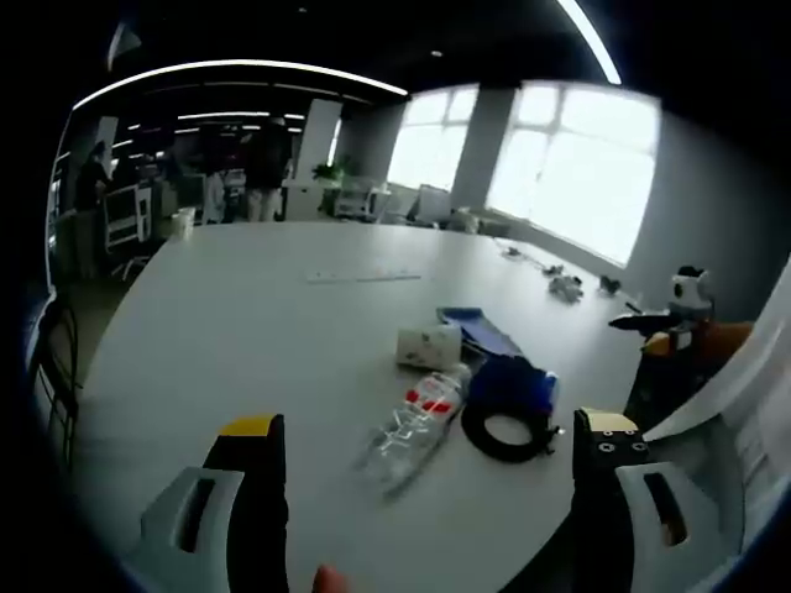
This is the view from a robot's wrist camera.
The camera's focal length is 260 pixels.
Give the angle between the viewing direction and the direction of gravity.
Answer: ~64 degrees
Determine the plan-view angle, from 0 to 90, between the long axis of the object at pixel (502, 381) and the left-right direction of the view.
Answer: ~13 degrees
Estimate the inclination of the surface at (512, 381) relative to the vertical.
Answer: ~39 degrees
